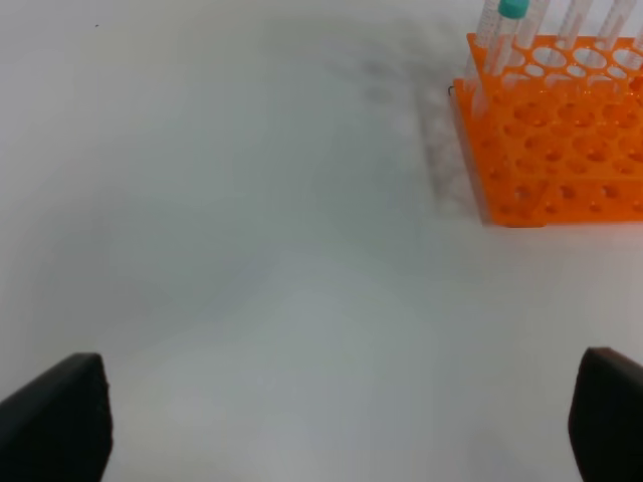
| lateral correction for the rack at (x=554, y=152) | Right. |
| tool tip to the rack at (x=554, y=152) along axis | 32.2 centimeters. |
